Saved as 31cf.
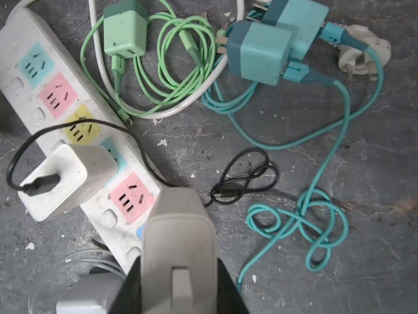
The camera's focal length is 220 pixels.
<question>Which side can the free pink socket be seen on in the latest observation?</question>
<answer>Left.</answer>
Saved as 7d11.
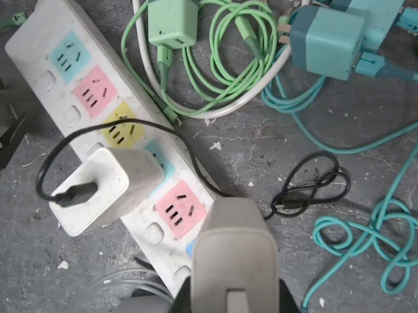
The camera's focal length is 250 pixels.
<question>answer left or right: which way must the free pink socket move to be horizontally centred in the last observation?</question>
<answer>Right.</answer>
